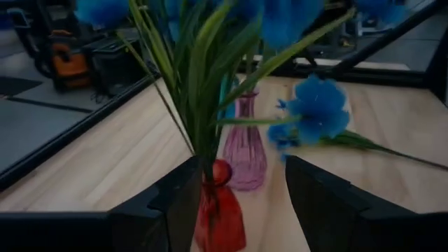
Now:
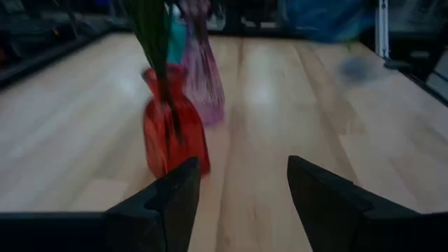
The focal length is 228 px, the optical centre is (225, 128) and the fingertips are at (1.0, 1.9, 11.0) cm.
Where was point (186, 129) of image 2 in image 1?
[225, 211]
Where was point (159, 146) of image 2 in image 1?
[203, 227]
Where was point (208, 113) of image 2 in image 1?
[249, 177]
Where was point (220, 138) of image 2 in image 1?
[258, 207]
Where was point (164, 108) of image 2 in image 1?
[210, 200]
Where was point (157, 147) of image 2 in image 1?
[201, 226]
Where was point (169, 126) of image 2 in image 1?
[212, 211]
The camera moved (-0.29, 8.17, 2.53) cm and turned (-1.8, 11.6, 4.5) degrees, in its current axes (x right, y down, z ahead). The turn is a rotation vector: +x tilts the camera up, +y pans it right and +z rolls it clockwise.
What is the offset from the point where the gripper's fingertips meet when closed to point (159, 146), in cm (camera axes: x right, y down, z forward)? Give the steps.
Same point in image 1: (203, 227)
Lens distortion: small
Without the rotation = (203, 227) rotated by (1.8, -11.6, -4.5) degrees = (163, 225)
Parallax in y = 225 - 146 = 79 px
Pixels from centre = 225 - 128 = 97 px
Depth = (focal length * move down - pixels from centre * move ahead) / parallax = (228 * 8.17 - 97 * 2.53) / 79 = (1862.76 - 245.41) / 79 = 1617.35 / 79 = 20.5 cm
Right of the camera = (x - centre x) * depth / focal length = (159 - 225) * 20.5 / 228 = -5.9 cm
Down from the camera = (y - centre y) * depth / focal length = (146 - 128) * 20.5 / 228 = 1.6 cm
From the fingertips = (right, down, depth) - fingertips = (-5.9, 1.6, 20.5) - (1.0, 1.9, 11.0) = (-6.9, -0.3, 9.5) cm
Would the fingertips close on that exact spot? no
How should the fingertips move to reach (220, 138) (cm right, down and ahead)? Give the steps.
Same point in image 1: (258, 207)
Lens distortion: small
Without the rotation = (258, 207) rotated by (1.8, -11.6, -4.5) degrees = (217, 197)
Parallax in y = 197 - 138 = 59 px
Pixels from centre = 197 - 128 = 69 px
Depth = (focal length * move down - pixels from centre * move ahead) / parallax = (228 * 8.17 - 69 * 2.53) / 59 = (1862.76 - 174.57) / 59 = 1688.19 / 59 = 28.6 cm
Right of the camera: about -0.7 cm
Down from the camera: about 1.4 cm
From the fingertips = (right, down, depth) - fingertips = (-0.7, 1.4, 28.6) - (1.0, 1.9, 11.0) = (-1.7, -0.5, 17.6) cm
Would the fingertips close on that exact spot? no
